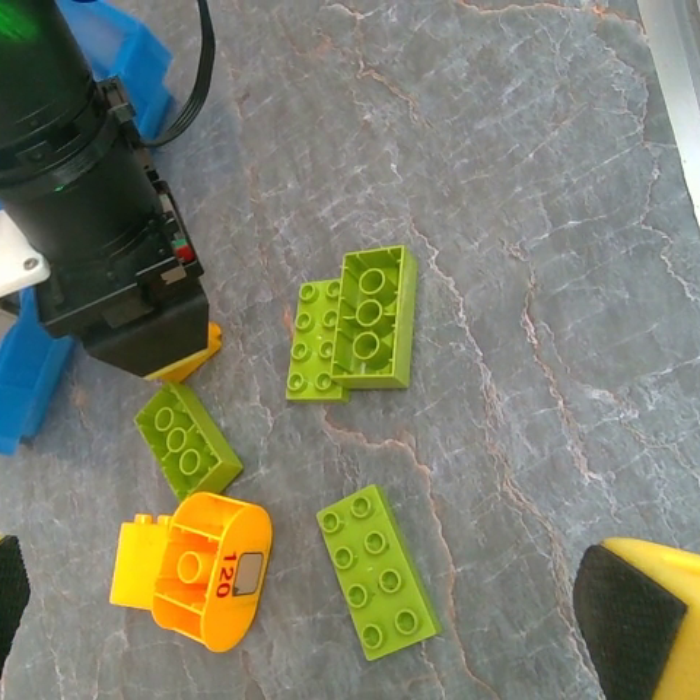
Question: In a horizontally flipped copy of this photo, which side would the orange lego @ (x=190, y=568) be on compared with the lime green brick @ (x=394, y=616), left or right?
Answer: Right

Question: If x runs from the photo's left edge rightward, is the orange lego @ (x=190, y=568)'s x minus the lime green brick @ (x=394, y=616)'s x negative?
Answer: Yes

